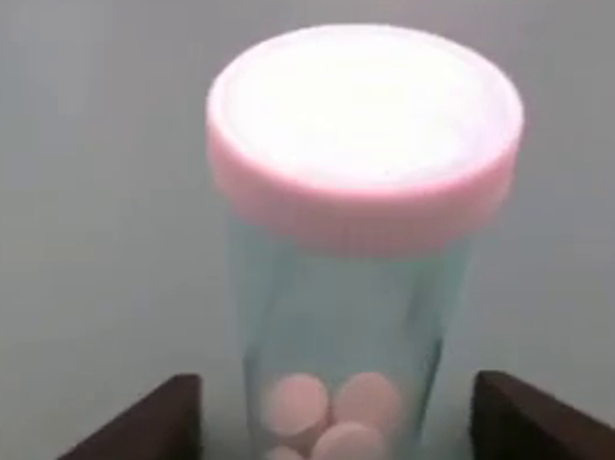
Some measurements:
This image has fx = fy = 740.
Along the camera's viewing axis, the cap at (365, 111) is 7.1 cm out.
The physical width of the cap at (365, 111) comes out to 2.8 cm.
